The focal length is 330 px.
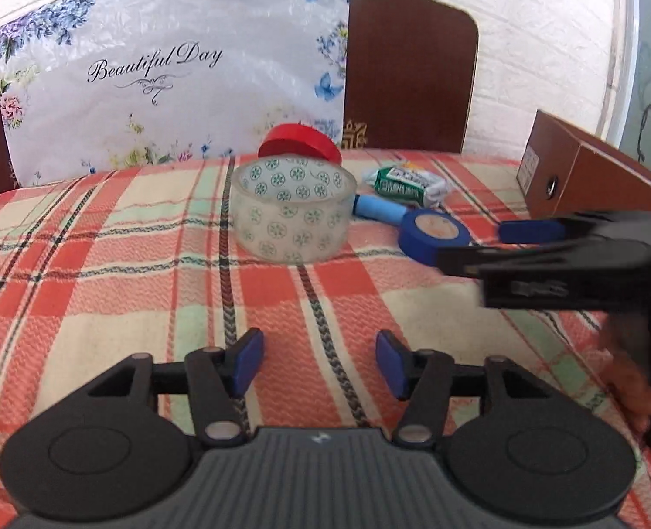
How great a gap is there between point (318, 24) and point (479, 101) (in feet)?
0.97

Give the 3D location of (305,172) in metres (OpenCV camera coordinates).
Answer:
(-0.015, -0.073, 0.250)

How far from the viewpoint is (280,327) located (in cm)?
16.3

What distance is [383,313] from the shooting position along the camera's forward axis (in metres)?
0.18

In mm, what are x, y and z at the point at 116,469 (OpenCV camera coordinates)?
(-39, 39, 43)

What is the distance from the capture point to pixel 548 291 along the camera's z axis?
0.11m

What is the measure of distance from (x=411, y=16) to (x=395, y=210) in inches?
11.59

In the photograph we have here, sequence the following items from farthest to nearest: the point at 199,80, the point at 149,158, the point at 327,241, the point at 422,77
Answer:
the point at 422,77 → the point at 149,158 → the point at 199,80 → the point at 327,241

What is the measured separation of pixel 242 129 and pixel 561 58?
61.7cm

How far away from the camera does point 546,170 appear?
268 millimetres

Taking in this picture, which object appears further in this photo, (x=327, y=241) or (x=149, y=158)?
(x=149, y=158)

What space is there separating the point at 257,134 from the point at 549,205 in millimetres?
334

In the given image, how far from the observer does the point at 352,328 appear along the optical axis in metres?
0.17

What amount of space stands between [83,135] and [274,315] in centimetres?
35.4

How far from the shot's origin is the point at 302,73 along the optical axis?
34.2 cm

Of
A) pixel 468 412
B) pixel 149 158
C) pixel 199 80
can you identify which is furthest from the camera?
pixel 149 158

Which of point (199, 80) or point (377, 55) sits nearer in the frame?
point (199, 80)

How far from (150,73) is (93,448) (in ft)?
1.26

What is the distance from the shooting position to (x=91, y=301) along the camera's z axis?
159 mm

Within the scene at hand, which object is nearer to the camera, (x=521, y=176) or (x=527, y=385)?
(x=527, y=385)

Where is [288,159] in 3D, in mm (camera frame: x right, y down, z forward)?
(-29, -82, 245)

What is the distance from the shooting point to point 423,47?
352mm

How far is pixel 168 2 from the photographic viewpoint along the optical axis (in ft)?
0.80
